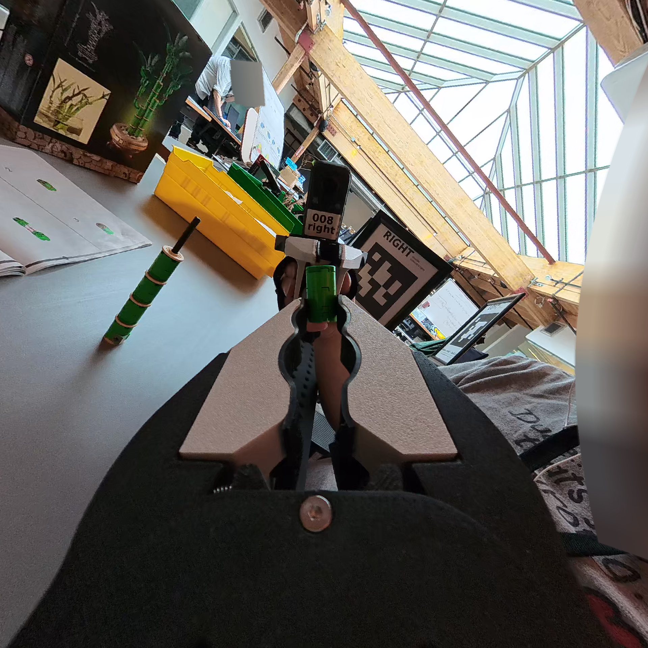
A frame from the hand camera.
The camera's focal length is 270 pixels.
Please report the distance between the lens and the green cylinder at column 321, row 294. Answer in a sentence.
From the viewpoint of this photo, the green cylinder at column 321, row 294 is 13.6 centimetres away.
What distance is the point at column 133, row 228 from the camera at? Answer in a sentence.
The camera's distance to the point at column 133, row 228 comes out to 40.5 centimetres.
which one is more distant the point at column 81, row 161 or the point at column 157, row 212
Answer in a sentence.
In terms of distance to the camera, between the point at column 81, row 161 and the point at column 157, row 212 the larger belongs to the point at column 157, row 212.
Please tell me whether the point at column 185, row 539 or the point at column 158, row 327 is farther from the camera. Answer in a sentence.
Of the point at column 185, row 539 and the point at column 158, row 327, the one sitting further away is the point at column 158, row 327.
What's the distance to the point at column 273, row 452 from the camera position? Answer in a sentence.
The point at column 273, row 452 appears at a camera distance of 7.1 centimetres.
Estimate how far from the lens the point at column 546, row 16 is. Answer in a sentence.
From the lens, the point at column 546, row 16 is about 412.4 centimetres away.
